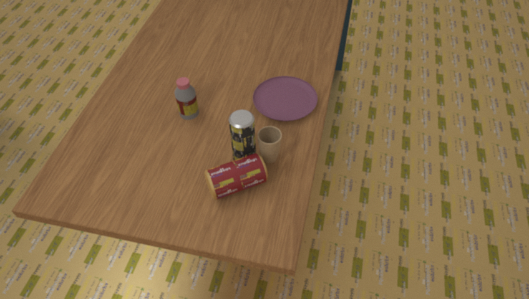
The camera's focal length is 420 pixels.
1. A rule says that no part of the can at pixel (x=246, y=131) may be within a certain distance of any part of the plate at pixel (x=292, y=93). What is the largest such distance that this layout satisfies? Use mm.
103
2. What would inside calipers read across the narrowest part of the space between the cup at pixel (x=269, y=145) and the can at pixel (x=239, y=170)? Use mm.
14
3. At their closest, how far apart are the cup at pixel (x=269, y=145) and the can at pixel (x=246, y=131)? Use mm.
5
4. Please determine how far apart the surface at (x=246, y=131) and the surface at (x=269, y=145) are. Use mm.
65
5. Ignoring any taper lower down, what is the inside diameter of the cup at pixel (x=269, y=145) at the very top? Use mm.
48
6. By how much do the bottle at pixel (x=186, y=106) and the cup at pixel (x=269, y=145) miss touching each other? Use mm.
199
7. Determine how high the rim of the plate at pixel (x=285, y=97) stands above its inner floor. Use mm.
10
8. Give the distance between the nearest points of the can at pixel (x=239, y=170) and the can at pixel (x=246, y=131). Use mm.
4
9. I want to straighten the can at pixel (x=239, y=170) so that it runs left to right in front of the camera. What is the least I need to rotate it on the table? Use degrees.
23
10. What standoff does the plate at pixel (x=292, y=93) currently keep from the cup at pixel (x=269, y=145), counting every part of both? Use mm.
88
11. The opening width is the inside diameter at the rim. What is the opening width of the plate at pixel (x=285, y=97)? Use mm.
163
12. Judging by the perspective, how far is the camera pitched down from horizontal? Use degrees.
50
